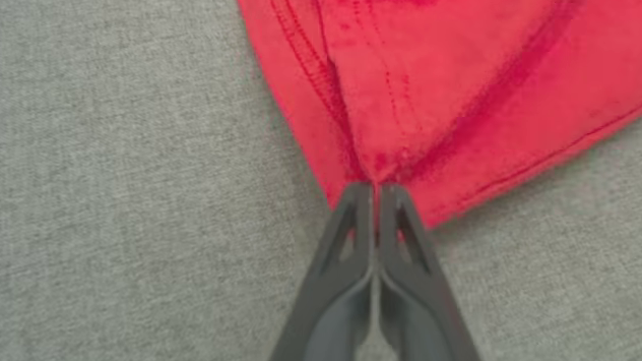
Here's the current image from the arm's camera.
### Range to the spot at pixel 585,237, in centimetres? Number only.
14.7

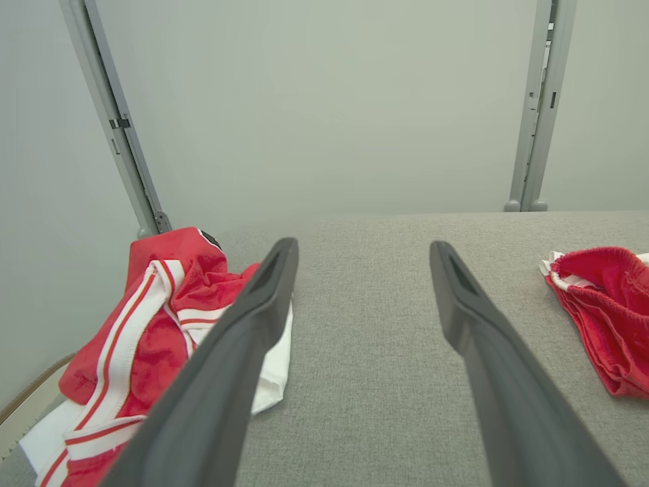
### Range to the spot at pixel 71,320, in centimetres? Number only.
65.5

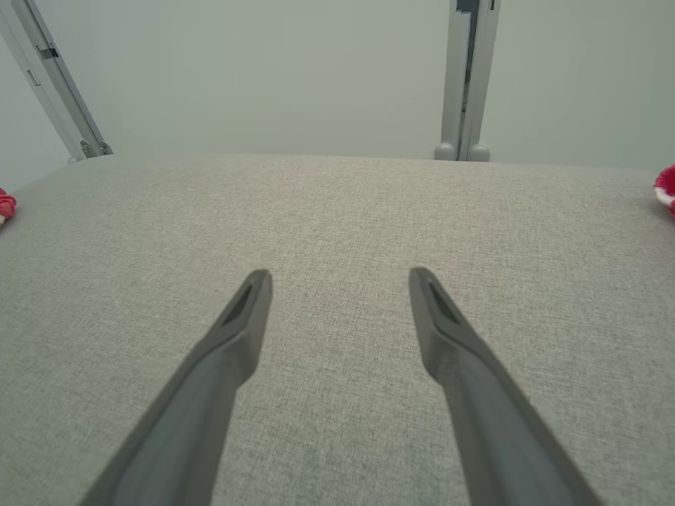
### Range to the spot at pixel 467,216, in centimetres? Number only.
28.5

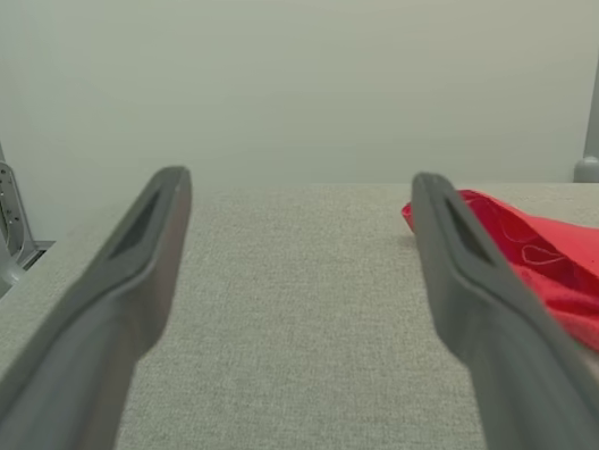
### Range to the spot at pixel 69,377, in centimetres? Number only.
6.8

